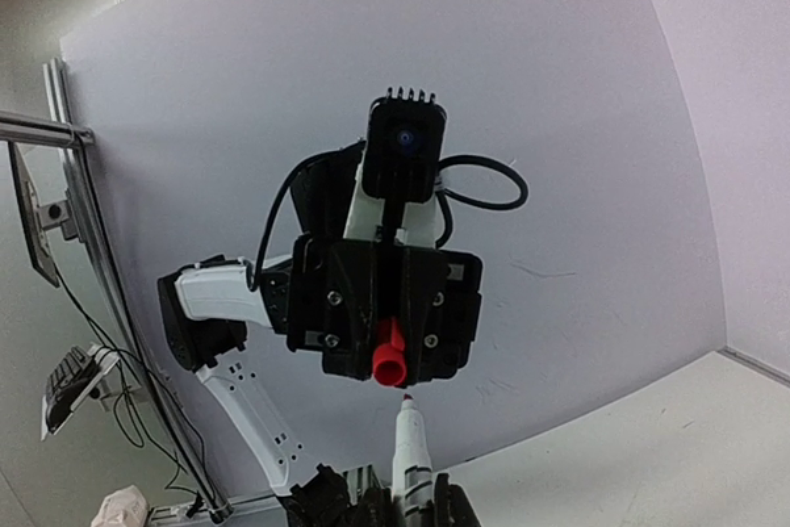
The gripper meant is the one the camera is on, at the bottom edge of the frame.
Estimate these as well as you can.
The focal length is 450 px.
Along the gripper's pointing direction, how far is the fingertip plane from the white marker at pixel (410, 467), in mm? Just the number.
8
